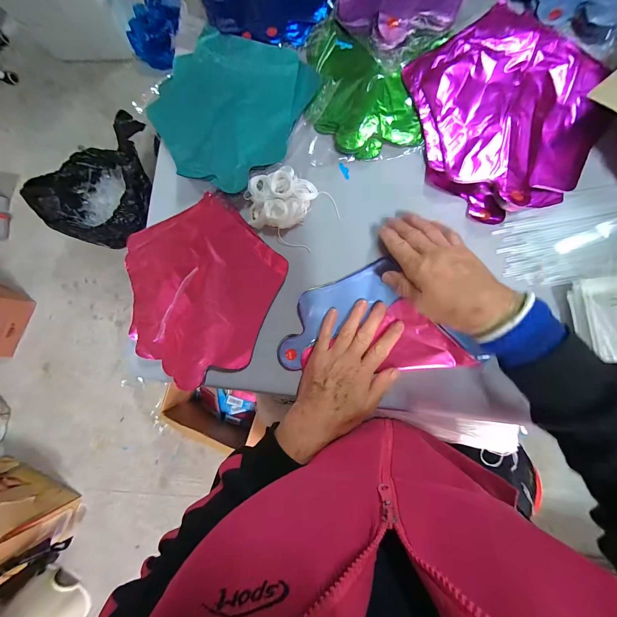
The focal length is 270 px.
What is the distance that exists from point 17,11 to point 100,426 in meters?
1.76

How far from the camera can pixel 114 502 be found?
1.10 m

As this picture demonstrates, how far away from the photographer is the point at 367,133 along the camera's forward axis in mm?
375

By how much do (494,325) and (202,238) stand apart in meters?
0.38

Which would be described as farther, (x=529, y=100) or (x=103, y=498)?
(x=103, y=498)

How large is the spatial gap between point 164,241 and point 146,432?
3.380ft

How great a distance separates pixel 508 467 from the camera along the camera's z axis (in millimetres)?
443

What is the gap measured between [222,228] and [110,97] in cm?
163.4

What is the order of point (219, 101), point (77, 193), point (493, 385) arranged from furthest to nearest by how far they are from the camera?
1. point (77, 193)
2. point (219, 101)
3. point (493, 385)

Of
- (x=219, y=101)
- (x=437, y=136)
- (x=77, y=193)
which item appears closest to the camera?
(x=437, y=136)

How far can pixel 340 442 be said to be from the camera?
32.5 centimetres

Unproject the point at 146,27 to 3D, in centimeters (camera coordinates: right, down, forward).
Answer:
(-73.8, -127.9, 123.4)

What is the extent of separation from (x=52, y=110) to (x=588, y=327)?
2166mm

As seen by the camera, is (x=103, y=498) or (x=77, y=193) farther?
(x=103, y=498)

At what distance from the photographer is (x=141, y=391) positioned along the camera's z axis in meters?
1.19

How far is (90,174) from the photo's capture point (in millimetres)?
934

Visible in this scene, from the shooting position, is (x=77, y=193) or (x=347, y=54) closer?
(x=347, y=54)

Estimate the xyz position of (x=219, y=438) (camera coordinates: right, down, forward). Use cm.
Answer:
(-28.2, 41.1, 86.0)

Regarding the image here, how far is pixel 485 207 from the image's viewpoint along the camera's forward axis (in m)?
0.36

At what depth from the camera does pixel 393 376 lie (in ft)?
1.10

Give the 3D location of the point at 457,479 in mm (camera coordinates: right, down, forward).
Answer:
(152, 174, 276)

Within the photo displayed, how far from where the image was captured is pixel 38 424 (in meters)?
1.25

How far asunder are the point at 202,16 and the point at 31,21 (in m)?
1.45
